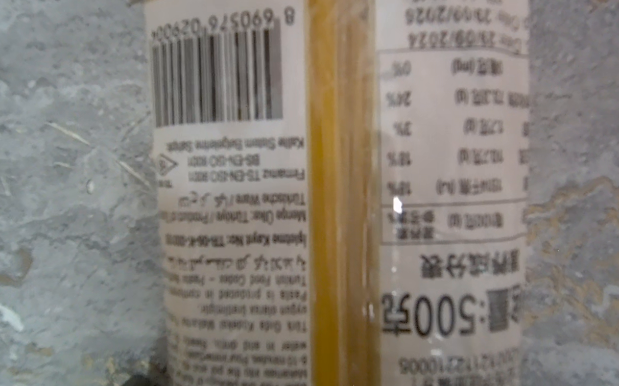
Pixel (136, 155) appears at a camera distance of 9.5 cm.
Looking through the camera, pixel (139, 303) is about 9.7 cm away.
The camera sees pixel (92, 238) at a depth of 9.6 cm.
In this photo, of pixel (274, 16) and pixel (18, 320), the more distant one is pixel (18, 320).
